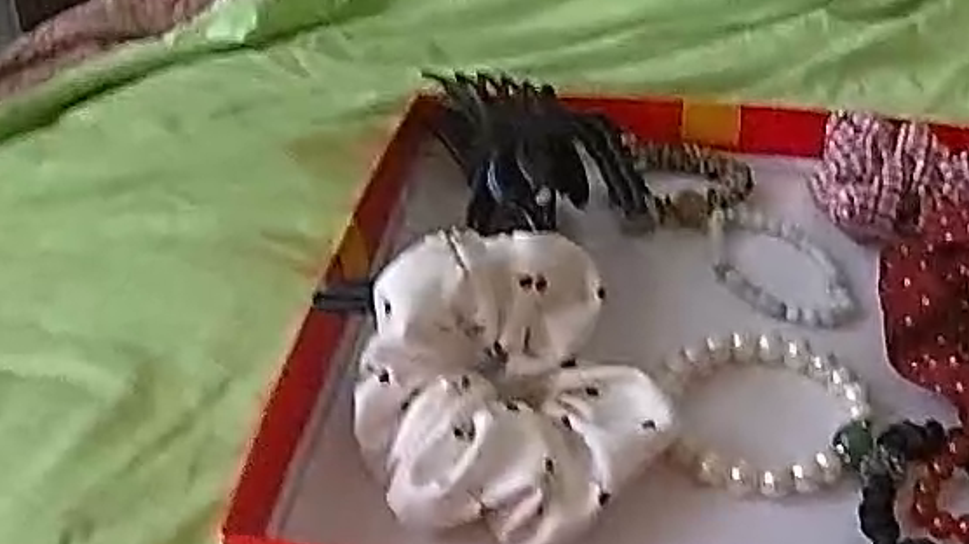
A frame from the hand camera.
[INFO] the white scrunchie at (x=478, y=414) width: 66 millimeters.
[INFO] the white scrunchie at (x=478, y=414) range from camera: 267 millimeters.
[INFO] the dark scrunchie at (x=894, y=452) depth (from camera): 263 millimeters.
